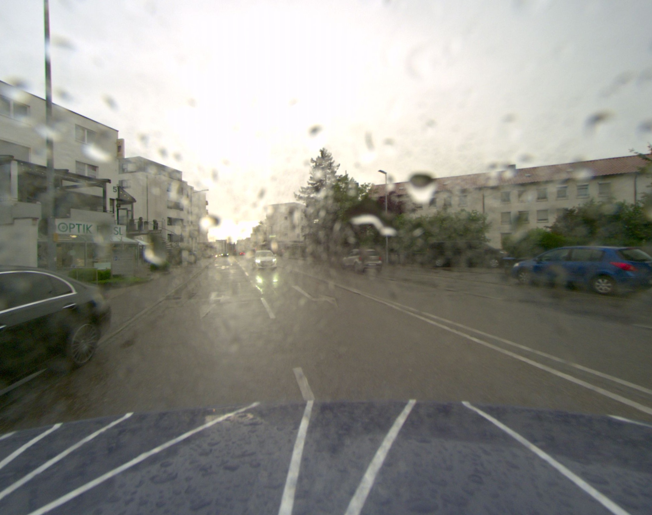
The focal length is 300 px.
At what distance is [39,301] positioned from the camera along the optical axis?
370 centimetres

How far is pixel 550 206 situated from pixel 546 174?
14.2 ft

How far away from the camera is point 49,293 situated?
12.3 ft

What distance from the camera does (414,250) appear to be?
2689cm

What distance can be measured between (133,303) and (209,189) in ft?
88.3

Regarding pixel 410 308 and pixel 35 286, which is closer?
pixel 35 286

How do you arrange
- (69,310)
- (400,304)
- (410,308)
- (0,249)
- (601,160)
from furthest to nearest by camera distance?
(601,160), (0,249), (400,304), (410,308), (69,310)

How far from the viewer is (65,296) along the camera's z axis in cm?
398

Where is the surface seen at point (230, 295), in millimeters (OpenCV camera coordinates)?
(-3655, 1422, 11354)

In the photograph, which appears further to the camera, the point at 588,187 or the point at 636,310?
the point at 588,187

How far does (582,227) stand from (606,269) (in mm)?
14590

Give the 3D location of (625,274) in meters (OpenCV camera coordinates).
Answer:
(8.79, 0.49, 9.37)

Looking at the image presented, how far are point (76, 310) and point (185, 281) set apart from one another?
13019mm

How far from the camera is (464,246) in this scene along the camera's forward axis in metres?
22.0

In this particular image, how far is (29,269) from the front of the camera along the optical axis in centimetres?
1521

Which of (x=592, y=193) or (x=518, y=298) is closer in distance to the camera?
(x=518, y=298)

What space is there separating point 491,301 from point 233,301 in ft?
26.4

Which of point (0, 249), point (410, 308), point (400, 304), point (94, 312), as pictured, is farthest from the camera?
point (0, 249)

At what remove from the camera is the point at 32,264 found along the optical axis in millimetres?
15320

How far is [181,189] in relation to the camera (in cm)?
5172

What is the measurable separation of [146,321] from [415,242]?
2260 centimetres

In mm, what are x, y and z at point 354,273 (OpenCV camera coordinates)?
(1727, 980, 18754)

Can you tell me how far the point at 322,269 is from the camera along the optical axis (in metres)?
23.0
